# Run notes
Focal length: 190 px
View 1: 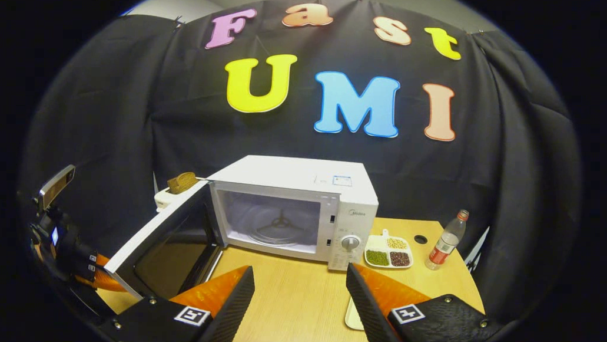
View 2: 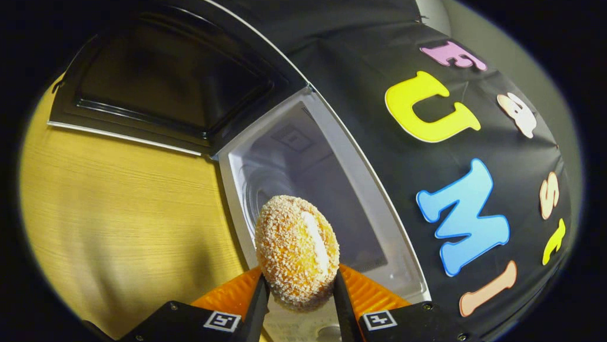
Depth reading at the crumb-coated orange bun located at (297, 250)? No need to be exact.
100 mm
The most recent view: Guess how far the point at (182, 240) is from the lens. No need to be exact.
204 mm
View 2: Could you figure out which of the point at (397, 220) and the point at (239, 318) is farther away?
the point at (397, 220)
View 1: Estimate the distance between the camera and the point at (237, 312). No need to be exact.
80 mm
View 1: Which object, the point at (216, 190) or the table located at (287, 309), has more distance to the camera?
the point at (216, 190)
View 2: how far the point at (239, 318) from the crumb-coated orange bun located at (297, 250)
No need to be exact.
56 mm
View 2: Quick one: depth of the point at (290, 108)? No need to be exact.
281 mm
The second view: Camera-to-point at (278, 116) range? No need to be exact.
288 mm
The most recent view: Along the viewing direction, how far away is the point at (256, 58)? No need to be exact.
185 mm
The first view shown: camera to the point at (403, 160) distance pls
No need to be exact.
736 mm
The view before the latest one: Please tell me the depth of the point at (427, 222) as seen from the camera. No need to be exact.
685 mm
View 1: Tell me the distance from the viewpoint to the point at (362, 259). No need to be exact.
497 mm
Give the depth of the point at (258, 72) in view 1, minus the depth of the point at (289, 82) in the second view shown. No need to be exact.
439 mm
